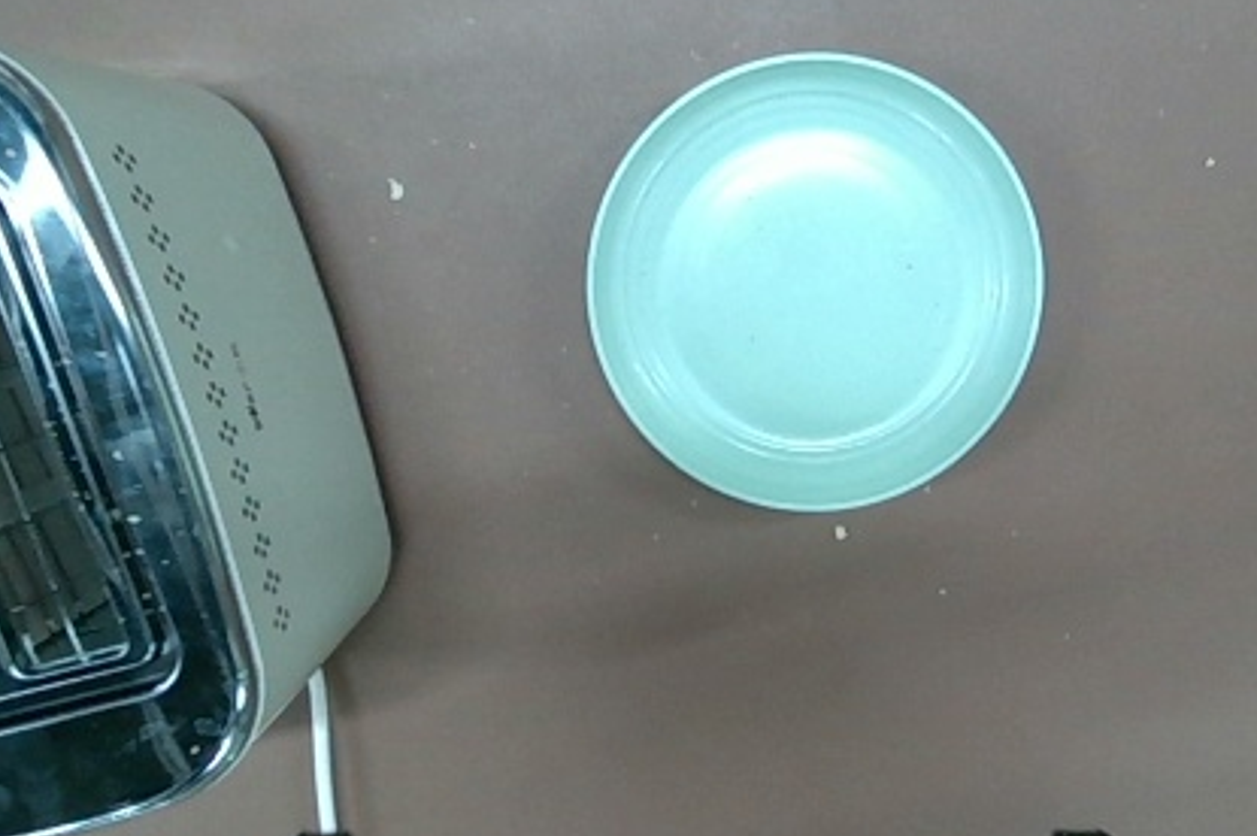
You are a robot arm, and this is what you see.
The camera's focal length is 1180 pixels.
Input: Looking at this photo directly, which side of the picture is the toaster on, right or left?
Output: left
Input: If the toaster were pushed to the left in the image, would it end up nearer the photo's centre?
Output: no
